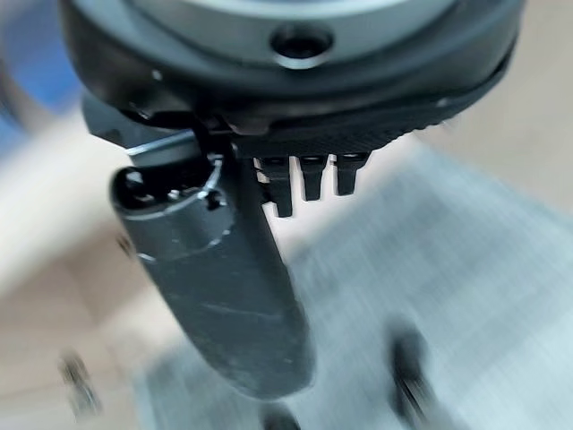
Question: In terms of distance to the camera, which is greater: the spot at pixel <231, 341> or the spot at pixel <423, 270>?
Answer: The spot at pixel <423, 270> lies farther out.

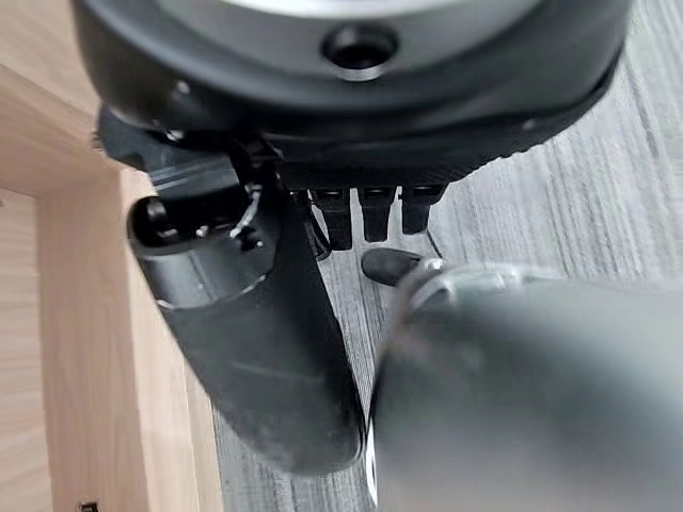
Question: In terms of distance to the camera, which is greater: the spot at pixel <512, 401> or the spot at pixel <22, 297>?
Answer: The spot at pixel <22, 297> lies farther out.

